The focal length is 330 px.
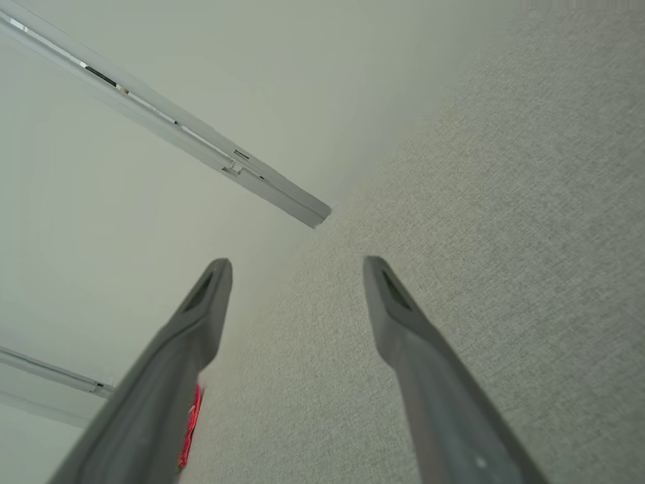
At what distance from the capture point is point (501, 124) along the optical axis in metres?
0.266

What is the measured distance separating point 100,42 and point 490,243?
71.9 centimetres

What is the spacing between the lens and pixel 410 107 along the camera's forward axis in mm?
682

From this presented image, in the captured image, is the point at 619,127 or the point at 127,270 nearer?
the point at 619,127

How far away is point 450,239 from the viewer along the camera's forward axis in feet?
0.816

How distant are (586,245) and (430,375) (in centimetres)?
15.2

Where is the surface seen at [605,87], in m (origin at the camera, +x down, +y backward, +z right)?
(-0.092, -0.209, 0.168)

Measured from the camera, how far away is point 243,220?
31.30 inches

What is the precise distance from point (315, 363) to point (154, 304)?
0.788 m

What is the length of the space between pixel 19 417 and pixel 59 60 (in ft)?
2.880

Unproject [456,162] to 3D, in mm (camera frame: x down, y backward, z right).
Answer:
(-65, -286, 110)

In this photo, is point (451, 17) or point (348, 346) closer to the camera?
point (348, 346)

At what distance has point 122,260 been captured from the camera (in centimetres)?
82.8

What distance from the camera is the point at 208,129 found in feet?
2.195

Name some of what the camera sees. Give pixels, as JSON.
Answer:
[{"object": "garment", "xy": [190, 427]}]

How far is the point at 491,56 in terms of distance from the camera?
0.334m

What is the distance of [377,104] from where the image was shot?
0.675 metres
